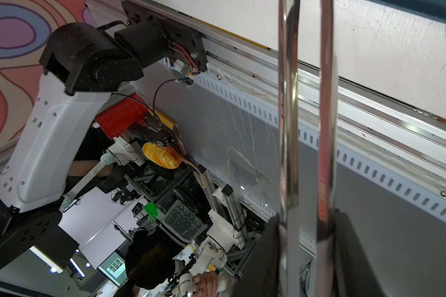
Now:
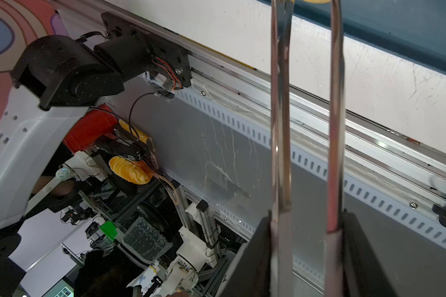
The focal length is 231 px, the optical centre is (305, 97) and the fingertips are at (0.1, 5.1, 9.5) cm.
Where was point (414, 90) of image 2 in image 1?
out of view
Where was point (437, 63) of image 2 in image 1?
out of view
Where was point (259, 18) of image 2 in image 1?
out of view
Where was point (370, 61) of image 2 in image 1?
[392, 28]
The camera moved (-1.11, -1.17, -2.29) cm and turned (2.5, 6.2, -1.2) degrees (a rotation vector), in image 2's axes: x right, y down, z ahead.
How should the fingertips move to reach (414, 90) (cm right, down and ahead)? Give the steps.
Match in image 1: out of view, so can't triangulate
Estimated depth ~ 22.6 cm
Right of the camera = (x - centre x) * depth / focal length = (414 - 305) * 22.6 / 231 = 10.7 cm
Down from the camera = (y - centre y) * depth / focal length = (90 - 97) * 22.6 / 231 = -0.7 cm
Offset = (right, down, depth) - fingertips = (10.7, -0.7, 22.6) - (0.1, 5.1, 9.5) = (10.6, -5.8, 13.1) cm
Between the fingers? no
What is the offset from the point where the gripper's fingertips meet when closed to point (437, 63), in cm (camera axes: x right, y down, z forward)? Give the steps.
Match in image 1: out of view, so can't triangulate
Estimated depth ~ 19.5 cm
Right of the camera ~ 11.1 cm
Down from the camera ~ -2.7 cm
Offset = (right, down, depth) - fingertips = (11.1, -2.7, 19.5) - (0.1, 5.1, 9.5) = (11.0, -7.8, 10.0) cm
Between the fingers? no
